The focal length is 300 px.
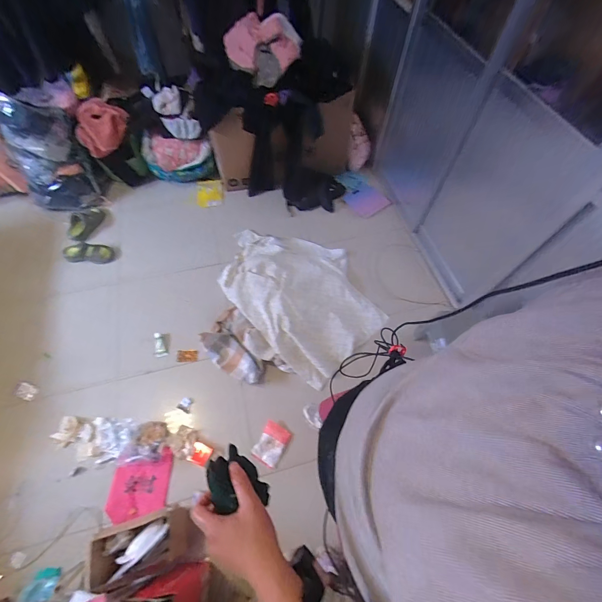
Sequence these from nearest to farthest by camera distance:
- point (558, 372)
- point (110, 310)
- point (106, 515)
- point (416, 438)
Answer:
1. point (558, 372)
2. point (416, 438)
3. point (106, 515)
4. point (110, 310)

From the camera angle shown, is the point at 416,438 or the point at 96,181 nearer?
the point at 416,438

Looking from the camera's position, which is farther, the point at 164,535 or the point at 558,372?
the point at 164,535

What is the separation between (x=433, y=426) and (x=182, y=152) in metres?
2.30

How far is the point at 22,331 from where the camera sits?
1.66m

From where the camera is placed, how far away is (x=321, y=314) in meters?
1.71

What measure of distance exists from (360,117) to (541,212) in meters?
1.46

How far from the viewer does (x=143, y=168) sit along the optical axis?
83.99 inches

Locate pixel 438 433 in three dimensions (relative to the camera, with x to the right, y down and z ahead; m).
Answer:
(0.111, 0.107, 0.246)

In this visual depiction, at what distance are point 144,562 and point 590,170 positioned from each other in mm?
2096

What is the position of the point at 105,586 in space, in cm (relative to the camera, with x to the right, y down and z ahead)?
(-63.3, 92.5, 98.5)

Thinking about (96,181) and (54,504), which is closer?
(54,504)

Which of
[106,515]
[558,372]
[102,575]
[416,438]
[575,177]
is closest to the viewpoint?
[558,372]

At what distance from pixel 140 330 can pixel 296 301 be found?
98.5cm

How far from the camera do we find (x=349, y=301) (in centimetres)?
183.6

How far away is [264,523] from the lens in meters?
0.37

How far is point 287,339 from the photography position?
5.143 feet

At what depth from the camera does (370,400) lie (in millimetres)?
436

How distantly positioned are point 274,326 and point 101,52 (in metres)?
2.04

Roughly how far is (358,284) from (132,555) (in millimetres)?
1625

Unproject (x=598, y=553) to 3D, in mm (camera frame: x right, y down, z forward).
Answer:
(139, 118, 142)

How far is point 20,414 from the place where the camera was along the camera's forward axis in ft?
4.83

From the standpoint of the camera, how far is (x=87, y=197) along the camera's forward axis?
203.4 cm
